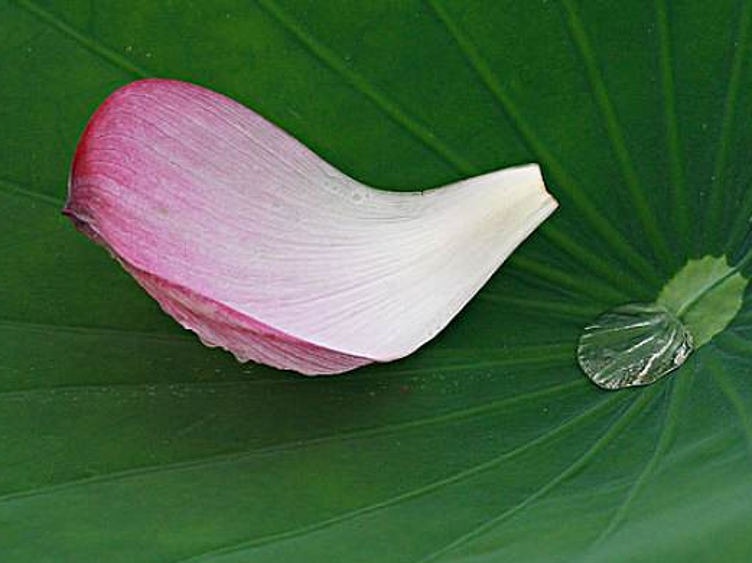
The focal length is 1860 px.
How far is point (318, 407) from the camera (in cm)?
38.1
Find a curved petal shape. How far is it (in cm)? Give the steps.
Position in the image: (286, 231)
Edge pixels: (74, 175), (481, 283)
Size in the image = √((481 − 74)² + (283 − 175)²) = 421 px
True size ≈ 8.4 cm
Distance from the camera = focal length × true size ÷ size in the image = 1860 × 8.4 ÷ 421 = 37.1 cm
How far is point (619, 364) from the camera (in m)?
0.392
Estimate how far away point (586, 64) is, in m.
0.420
